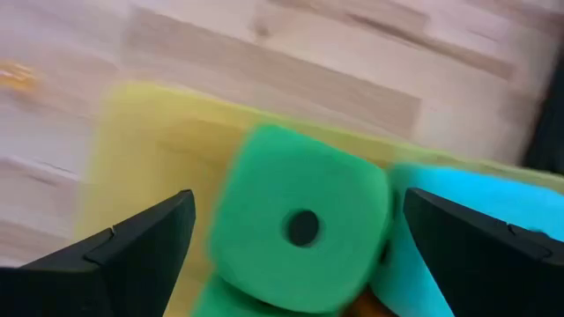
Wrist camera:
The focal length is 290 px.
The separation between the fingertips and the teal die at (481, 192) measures 86 millimetres.
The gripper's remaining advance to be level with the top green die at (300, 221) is 16 millimetres.
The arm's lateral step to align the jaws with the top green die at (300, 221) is 2 millimetres left.
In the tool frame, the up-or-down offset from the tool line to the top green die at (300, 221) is 17 millimetres down.
